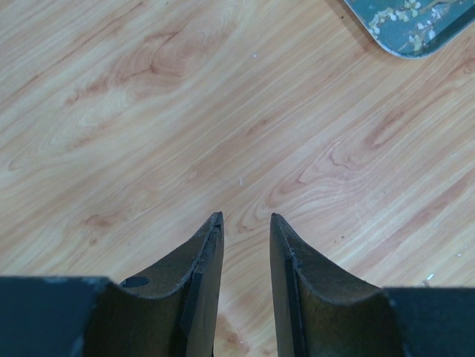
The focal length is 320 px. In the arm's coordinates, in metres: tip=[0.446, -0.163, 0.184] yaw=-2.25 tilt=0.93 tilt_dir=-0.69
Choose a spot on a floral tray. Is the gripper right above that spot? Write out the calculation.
Floral tray: at (413, 26)
Going straight down, the gripper lands at: (243, 205)
Offset right in the picture ≈ 0.168 m
Offset up in the picture ≈ 0.183 m
Picture right, in the arm's axes = (cos(yaw), sin(yaw)) = (cos(-2.25), sin(-2.25)) = (-0.628, -0.778)
Picture up, in the arm's axes = (-sin(yaw), cos(yaw)) = (0.778, -0.628)
Move = offset right × picture right + offset up × picture up = 0.168 × (-0.628, -0.778) + 0.183 × (0.778, -0.628) = (0.037, -0.246) m
Target = tip + move = (0.446, -0.163) + (0.037, -0.246) = (0.483, -0.409) m
Distance to move = √(0.037² + (-0.246)²) = 0.249 m
Lined up (within 0.02 m)? 0.249 ≥ 0.02, so no
